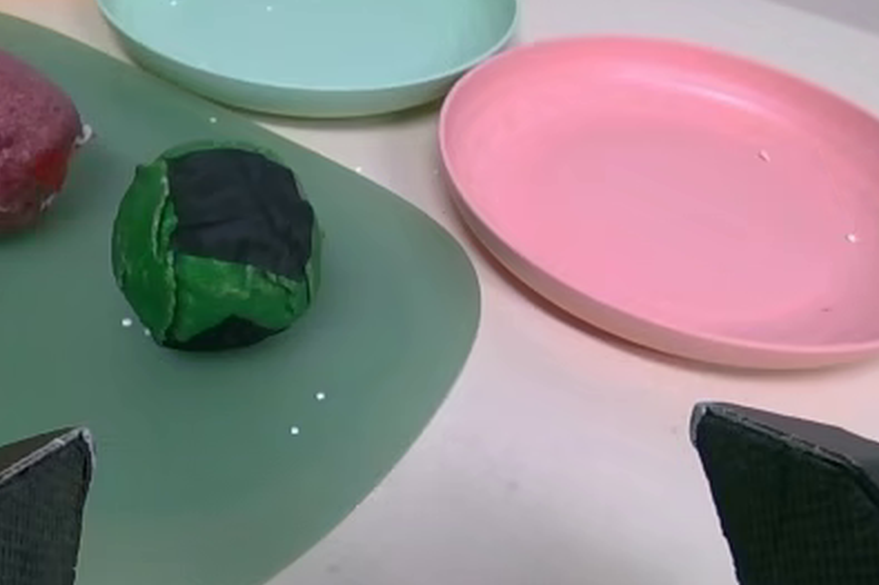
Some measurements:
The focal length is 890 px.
- Is it left or right that the green ball needs to move in order to be horizontally centred in the image?
- right
- Is the green ball narrow enough to fit between gripper fingers opened all the way to 10 centimetres? (Y/N)
- Y
